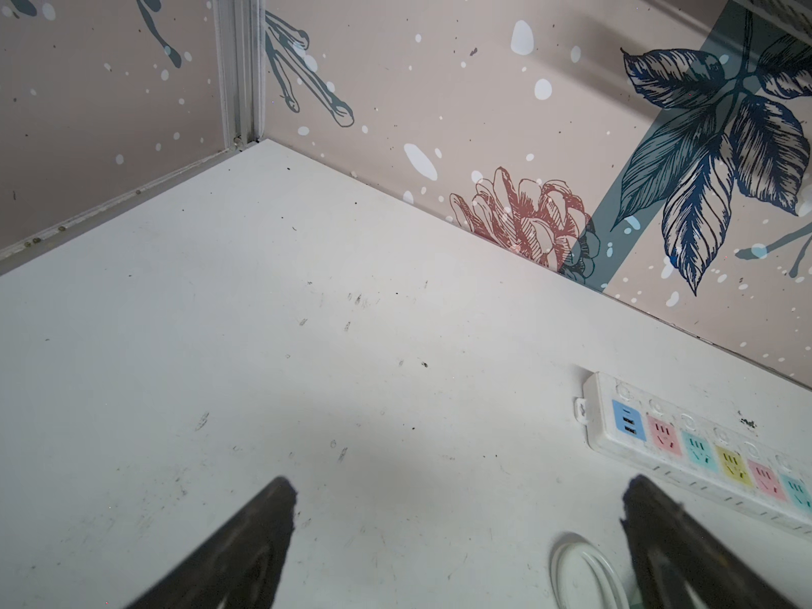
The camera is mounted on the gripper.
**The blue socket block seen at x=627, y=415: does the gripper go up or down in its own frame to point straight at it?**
Down.

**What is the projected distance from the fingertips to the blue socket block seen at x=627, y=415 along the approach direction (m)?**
About 0.201 metres.

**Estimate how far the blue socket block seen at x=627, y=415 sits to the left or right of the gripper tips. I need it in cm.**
Right: 17.9 centimetres.

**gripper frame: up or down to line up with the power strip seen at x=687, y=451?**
Down.

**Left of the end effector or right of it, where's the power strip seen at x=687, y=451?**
Right.

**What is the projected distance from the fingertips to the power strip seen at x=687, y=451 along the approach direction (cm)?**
About 18.3 centimetres.

